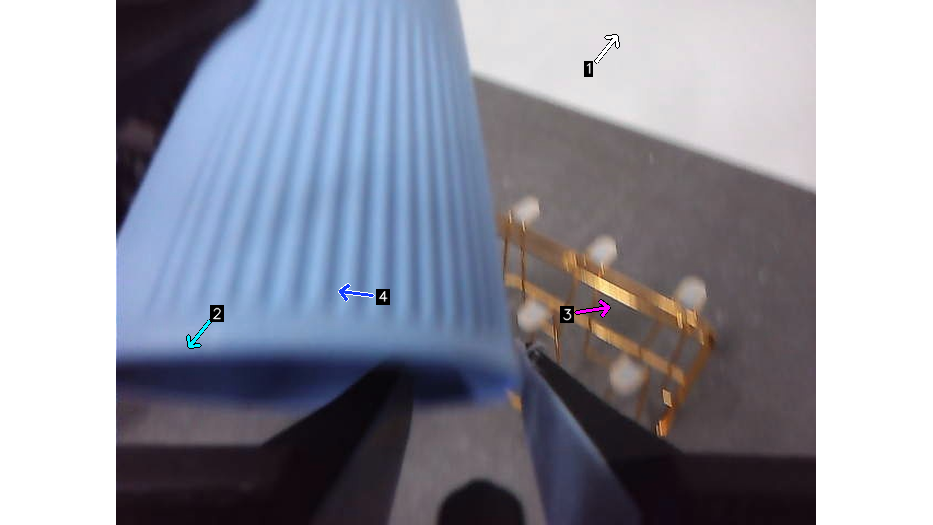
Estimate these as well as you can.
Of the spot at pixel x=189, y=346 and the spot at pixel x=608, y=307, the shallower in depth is the spot at pixel x=189, y=346.
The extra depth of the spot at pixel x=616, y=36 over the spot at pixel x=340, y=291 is sixty-one centimetres.
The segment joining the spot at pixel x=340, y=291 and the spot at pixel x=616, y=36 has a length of seventy-two centimetres.
